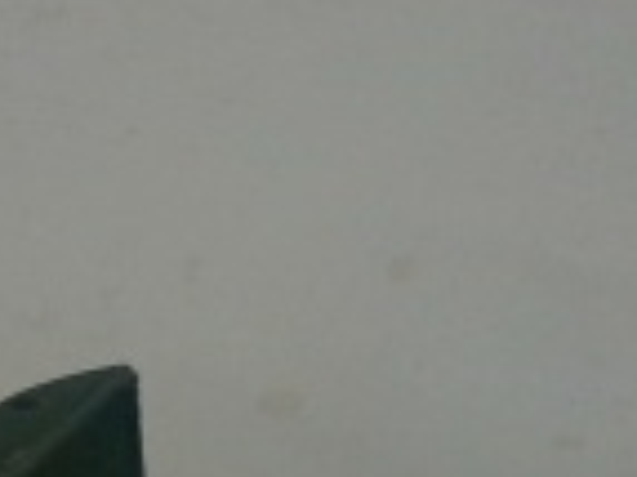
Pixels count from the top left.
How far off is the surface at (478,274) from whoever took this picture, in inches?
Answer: about 8.4in
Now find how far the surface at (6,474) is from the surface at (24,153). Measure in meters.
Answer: about 0.207m
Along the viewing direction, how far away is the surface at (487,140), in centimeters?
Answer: about 24.5cm
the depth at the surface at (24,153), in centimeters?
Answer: about 27.1cm
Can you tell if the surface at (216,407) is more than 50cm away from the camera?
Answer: no
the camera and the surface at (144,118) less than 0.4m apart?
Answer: yes
